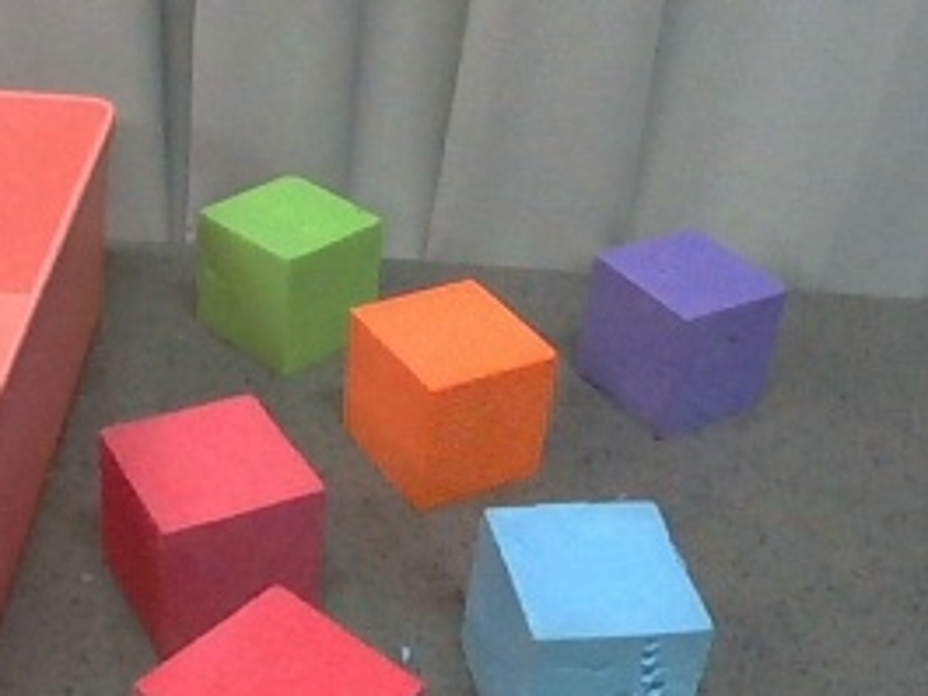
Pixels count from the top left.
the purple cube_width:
8.2 centimetres
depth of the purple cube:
57.8 centimetres
